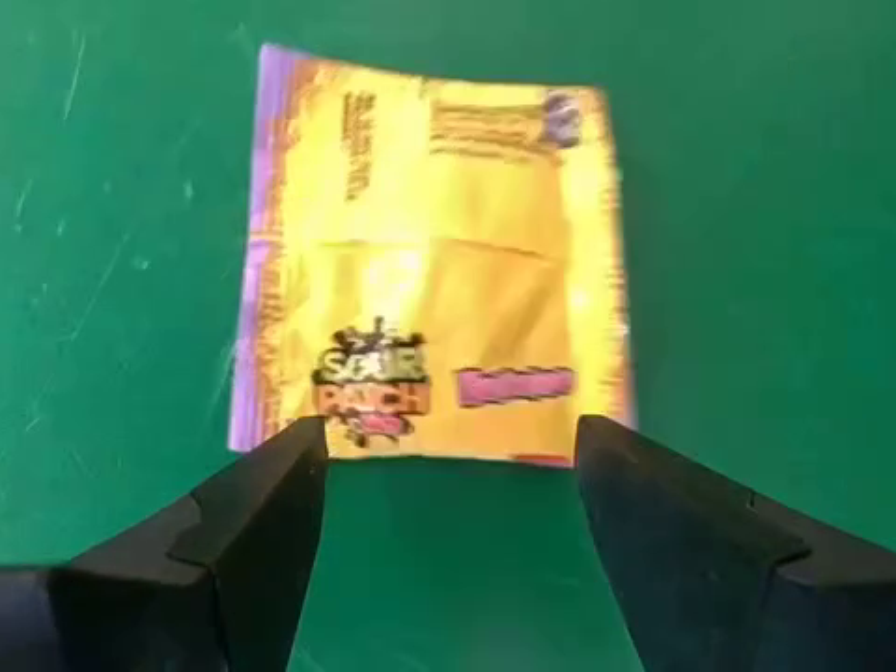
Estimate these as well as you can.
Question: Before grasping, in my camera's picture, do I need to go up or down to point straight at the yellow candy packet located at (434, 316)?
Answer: Up

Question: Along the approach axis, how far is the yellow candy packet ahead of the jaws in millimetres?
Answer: 18mm

